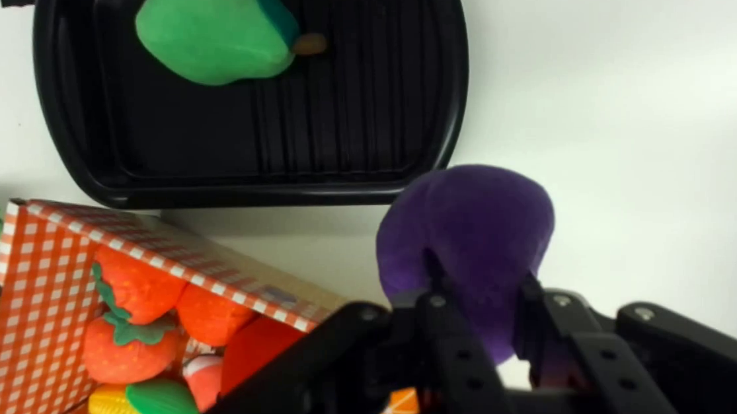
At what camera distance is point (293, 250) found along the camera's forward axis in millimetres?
328

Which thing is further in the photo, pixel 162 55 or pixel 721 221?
pixel 721 221

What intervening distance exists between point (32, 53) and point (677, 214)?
41.9 cm

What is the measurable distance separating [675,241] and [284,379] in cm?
28.6

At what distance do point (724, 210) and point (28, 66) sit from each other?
0.446 metres

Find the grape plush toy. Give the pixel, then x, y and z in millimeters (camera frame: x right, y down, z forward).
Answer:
[466, 218], at (30, 4, 148)

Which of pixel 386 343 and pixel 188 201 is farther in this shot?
pixel 188 201

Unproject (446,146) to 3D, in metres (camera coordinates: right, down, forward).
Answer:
(0.045, -0.035, 0.277)

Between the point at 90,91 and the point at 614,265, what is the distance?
344 millimetres

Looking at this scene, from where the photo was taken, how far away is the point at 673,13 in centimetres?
27.1

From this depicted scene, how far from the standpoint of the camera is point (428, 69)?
0.289 metres

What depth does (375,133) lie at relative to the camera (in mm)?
302

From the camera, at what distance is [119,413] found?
0.310 meters

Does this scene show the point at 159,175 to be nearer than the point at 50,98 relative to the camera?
No

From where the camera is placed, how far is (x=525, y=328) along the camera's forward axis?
137 millimetres

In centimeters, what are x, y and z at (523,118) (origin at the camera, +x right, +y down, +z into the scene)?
(9.3, -5.3, 29.2)

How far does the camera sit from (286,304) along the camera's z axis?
0.255 metres

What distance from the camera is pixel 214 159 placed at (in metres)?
0.318
